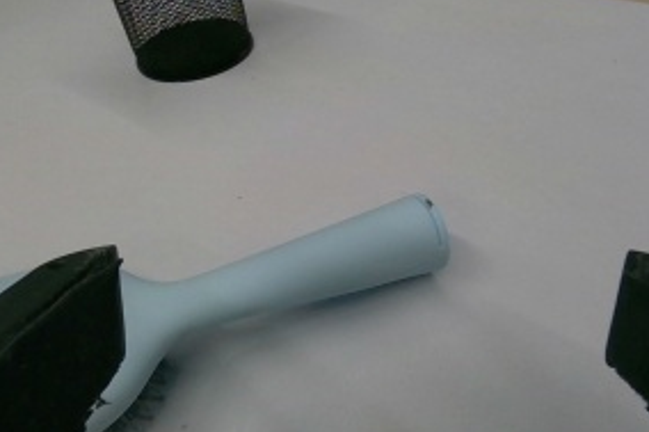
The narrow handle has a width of 2.3 centimetres.
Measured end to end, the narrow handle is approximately 9.9 centimetres.
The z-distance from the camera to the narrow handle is 17.7 centimetres.
